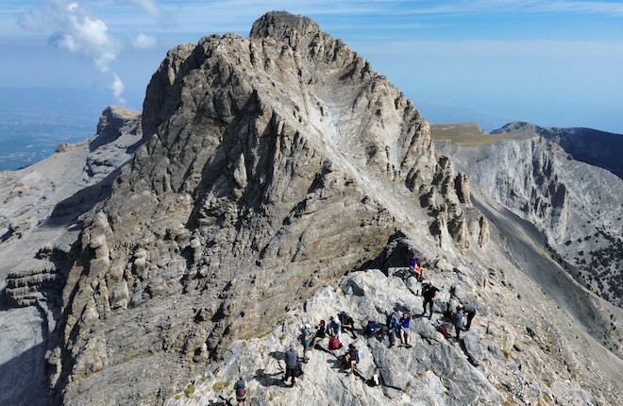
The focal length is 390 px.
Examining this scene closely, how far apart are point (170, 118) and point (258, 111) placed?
43.7 ft

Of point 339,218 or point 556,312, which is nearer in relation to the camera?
point 339,218

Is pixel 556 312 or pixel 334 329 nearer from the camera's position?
pixel 334 329

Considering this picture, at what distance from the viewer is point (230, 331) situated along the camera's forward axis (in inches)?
1383

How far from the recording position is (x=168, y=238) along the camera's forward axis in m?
44.3

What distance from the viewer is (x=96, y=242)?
144 ft

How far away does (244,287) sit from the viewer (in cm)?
3712

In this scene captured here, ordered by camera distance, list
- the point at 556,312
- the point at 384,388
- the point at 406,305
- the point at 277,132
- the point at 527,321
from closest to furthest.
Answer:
the point at 384,388 < the point at 406,305 < the point at 527,321 < the point at 277,132 < the point at 556,312

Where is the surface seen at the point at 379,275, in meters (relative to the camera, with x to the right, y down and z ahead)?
(5.36, 5.66, 30.70)

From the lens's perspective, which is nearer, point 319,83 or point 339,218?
point 339,218

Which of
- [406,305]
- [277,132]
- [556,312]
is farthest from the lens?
[556,312]

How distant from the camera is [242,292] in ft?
121

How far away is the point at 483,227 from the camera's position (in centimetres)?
6612

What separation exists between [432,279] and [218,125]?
102 feet

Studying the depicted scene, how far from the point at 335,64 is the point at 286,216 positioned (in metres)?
41.4

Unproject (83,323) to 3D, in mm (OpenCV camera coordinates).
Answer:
(-23654, 12488, 40656)

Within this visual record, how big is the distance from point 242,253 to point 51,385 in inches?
991

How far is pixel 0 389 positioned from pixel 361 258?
4895 cm

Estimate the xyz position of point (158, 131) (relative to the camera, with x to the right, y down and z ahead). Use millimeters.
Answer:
(-19843, -9219, 50688)

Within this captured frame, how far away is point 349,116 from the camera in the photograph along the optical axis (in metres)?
59.6

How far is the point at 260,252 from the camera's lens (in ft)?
128

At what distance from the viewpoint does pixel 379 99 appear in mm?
61344

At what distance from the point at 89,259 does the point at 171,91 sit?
101ft
